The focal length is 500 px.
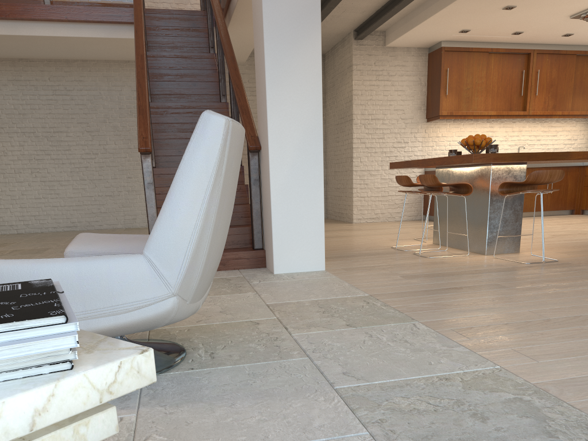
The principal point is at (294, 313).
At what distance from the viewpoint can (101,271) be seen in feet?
5.53

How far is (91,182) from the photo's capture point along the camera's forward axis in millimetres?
9017

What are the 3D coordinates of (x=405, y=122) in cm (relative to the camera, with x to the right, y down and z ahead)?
(190, -325, 850)

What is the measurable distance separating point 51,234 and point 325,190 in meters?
5.11

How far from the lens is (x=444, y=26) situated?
712 cm

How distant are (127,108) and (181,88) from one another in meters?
3.12

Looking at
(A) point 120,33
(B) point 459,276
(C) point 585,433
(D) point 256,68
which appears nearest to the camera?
(C) point 585,433

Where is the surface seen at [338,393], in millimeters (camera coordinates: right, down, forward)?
(161, 289, 1810)

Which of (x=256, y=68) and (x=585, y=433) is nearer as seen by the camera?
(x=585, y=433)

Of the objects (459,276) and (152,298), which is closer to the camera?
(152,298)

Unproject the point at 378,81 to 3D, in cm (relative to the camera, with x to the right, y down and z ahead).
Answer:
(138, -382, 823)

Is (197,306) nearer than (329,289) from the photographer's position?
Yes

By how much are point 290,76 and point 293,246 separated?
1.30m

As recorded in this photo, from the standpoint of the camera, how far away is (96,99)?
28.6ft

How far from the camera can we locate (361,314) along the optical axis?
112 inches

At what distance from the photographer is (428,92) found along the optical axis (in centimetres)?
841

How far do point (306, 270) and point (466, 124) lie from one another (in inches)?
242

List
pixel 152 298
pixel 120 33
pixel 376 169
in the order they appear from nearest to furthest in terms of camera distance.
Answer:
pixel 152 298, pixel 120 33, pixel 376 169

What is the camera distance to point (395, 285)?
3.58m

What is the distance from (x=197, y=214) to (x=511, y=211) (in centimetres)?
387

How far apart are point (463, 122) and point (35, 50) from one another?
713cm

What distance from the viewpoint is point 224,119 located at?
1730 mm

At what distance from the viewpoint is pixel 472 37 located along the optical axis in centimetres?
776
